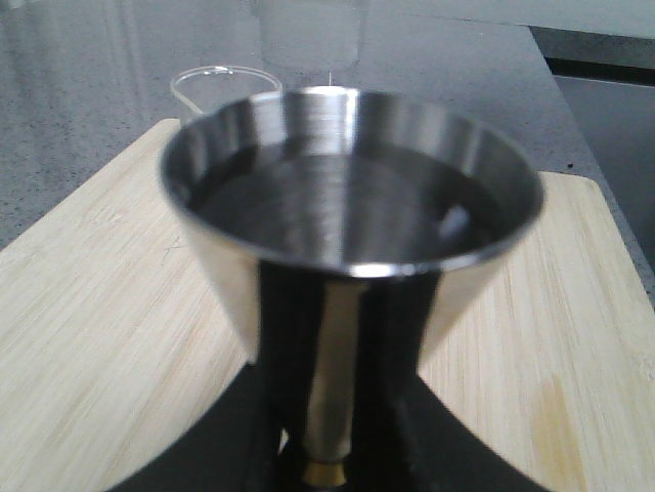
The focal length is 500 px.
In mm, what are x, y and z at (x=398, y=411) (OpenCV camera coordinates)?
(11, 29, 79)

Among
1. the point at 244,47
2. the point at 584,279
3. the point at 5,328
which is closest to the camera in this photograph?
the point at 5,328

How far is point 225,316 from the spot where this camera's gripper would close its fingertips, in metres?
0.09

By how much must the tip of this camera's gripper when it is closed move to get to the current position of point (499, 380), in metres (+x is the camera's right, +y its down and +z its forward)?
(0.061, 0.022, 0.064)

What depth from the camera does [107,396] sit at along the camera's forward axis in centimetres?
16.6

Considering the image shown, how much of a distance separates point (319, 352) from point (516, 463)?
123 millimetres

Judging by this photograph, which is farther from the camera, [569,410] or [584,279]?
[584,279]

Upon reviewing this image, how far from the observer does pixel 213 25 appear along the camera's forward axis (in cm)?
60.6

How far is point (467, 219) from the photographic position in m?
0.10

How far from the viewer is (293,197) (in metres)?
0.11

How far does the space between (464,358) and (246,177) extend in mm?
124

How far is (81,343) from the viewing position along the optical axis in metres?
0.18

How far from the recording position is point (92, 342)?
18.4cm

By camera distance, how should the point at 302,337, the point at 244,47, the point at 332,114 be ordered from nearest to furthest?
the point at 302,337 < the point at 332,114 < the point at 244,47

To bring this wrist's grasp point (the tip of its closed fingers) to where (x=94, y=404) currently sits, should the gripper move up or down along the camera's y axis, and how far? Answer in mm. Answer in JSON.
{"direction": "down", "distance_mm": 24}

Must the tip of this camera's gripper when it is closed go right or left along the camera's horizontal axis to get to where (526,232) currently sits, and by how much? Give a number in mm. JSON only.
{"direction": "right", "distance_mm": 28}

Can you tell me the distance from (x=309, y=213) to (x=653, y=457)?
0.460ft

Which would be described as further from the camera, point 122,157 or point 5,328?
point 122,157

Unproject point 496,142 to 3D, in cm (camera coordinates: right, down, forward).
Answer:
(3.0, -1.5, 9.1)

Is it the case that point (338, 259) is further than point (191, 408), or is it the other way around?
point (191, 408)

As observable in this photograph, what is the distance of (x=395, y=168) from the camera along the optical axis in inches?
4.15

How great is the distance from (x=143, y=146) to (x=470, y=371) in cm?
22.8

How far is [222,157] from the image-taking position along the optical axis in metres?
0.09

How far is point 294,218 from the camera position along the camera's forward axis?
0.354 ft

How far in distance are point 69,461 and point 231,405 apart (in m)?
0.10

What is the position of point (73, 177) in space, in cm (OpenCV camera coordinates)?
(-15.4, -2.9, 30.8)

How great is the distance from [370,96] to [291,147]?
0.02 m
